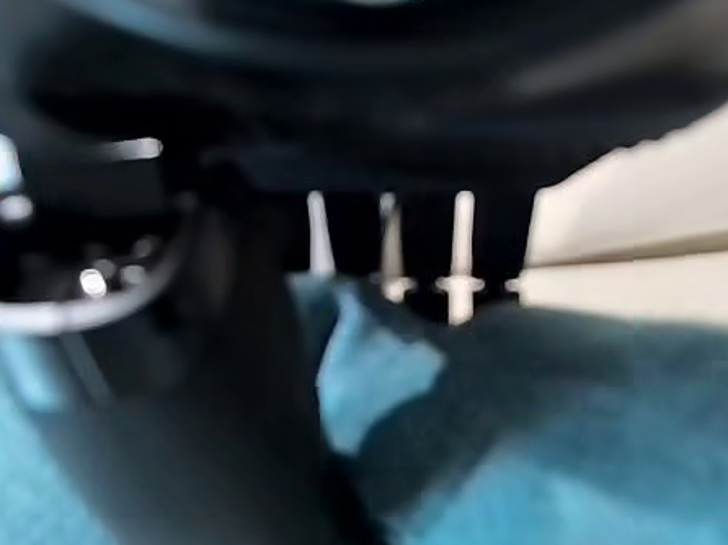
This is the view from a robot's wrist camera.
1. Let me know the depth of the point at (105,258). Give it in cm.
6.5 centimeters
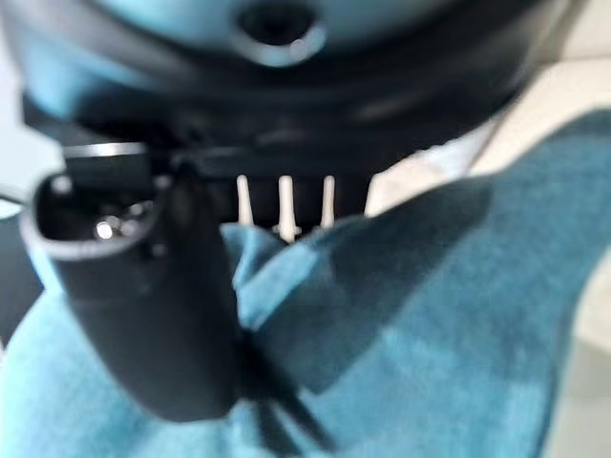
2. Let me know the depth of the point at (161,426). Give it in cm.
9.3 centimeters
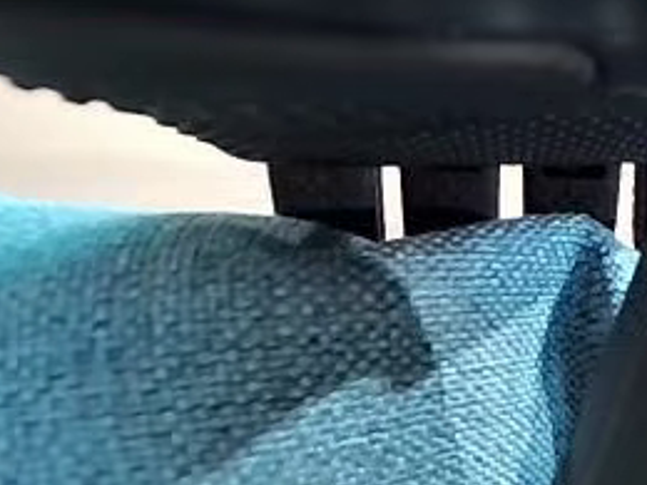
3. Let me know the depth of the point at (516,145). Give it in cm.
7.9 centimeters
